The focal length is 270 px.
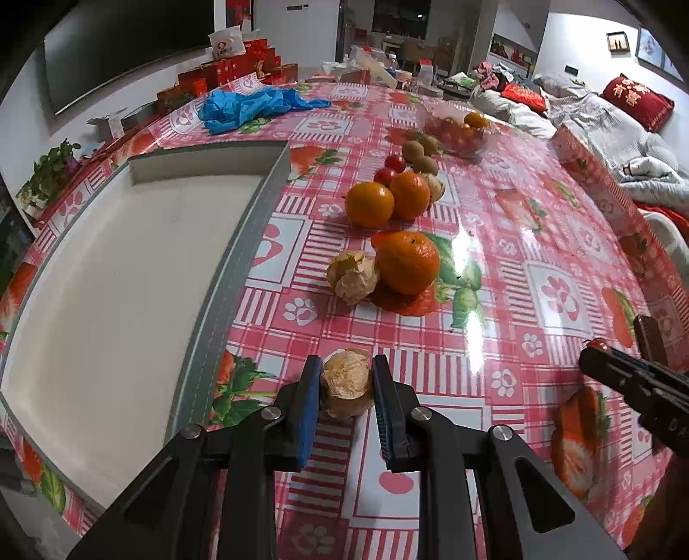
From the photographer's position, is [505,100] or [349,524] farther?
[505,100]

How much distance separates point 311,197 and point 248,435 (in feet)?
0.636

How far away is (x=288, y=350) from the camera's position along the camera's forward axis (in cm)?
13.9

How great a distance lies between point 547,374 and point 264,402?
179 millimetres

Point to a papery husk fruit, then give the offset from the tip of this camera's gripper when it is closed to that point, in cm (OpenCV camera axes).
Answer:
(347, 382), offset (0.0, 0.2, -2.4)

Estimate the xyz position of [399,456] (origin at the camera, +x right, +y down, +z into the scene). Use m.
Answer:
(0.015, 0.046, 0.064)

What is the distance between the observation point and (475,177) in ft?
0.883

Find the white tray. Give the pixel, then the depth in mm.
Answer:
(241, 254), 143 mm

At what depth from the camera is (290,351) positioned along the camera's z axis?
0.455 ft

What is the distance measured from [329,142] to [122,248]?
0.833 feet

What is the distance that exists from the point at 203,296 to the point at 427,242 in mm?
141

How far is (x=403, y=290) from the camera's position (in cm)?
15.3

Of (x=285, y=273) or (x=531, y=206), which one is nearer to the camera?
(x=285, y=273)

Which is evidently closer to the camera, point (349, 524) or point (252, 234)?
point (349, 524)

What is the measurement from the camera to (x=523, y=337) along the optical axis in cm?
15.2

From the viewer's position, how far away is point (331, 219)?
0.655ft

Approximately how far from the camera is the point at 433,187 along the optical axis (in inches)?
7.98

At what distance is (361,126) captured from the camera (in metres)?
0.324

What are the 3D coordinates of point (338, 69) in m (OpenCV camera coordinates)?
(-0.035, -0.947, 0.819)
